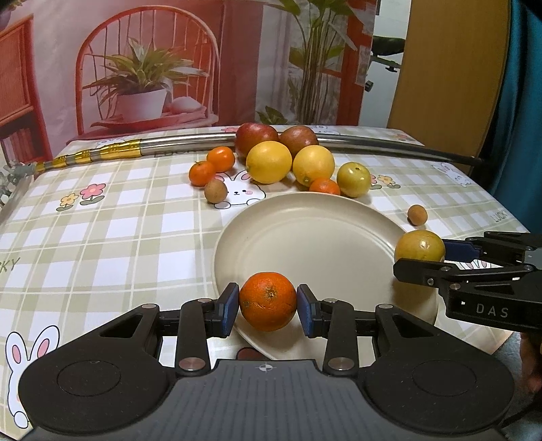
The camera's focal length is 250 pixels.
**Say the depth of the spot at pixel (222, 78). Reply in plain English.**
The spot at pixel (222, 78) sits about 61.3cm away.

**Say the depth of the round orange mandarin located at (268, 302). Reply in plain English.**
The round orange mandarin located at (268, 302) sits about 13.8cm away.

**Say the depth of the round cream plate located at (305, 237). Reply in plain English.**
The round cream plate located at (305, 237) sits about 25.2cm away.

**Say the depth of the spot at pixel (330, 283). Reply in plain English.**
The spot at pixel (330, 283) sits about 21.4cm away.

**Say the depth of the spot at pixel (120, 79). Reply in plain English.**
The spot at pixel (120, 79) sits about 50.6cm away.

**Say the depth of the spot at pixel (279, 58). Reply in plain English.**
The spot at pixel (279, 58) sits about 61.5cm away.

